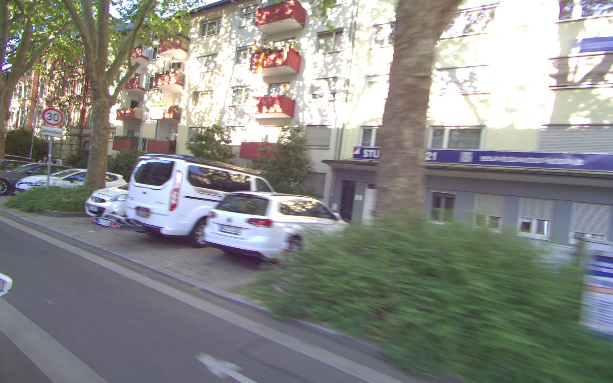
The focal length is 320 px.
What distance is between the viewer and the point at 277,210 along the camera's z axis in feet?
20.0

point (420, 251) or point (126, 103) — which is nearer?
point (420, 251)

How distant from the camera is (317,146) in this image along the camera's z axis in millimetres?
19269

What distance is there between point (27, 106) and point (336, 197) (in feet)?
156

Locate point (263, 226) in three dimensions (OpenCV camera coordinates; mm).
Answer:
(-806, 470, 5752)

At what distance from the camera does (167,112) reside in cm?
2587

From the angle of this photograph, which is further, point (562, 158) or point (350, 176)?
point (350, 176)

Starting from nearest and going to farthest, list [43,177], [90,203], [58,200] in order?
[90,203] < [58,200] < [43,177]

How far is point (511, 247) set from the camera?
4262 mm

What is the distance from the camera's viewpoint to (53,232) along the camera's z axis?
764 cm

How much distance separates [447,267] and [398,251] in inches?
23.8

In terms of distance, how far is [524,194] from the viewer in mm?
13393

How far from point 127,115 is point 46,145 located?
18.4m

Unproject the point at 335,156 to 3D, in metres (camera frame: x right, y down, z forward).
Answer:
(1.61, -2.43, 18.33)

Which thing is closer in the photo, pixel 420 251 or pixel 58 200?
pixel 420 251

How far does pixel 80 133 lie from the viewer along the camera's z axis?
34.8m

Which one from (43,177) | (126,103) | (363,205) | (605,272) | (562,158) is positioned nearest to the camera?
(605,272)

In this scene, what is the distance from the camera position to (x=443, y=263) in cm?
384

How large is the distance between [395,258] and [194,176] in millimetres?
4953

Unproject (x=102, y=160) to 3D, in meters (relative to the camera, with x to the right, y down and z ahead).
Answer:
(-7.58, -1.41, 11.65)

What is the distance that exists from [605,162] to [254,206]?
12700mm

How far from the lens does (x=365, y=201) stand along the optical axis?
56.9ft

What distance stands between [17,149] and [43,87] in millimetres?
10730
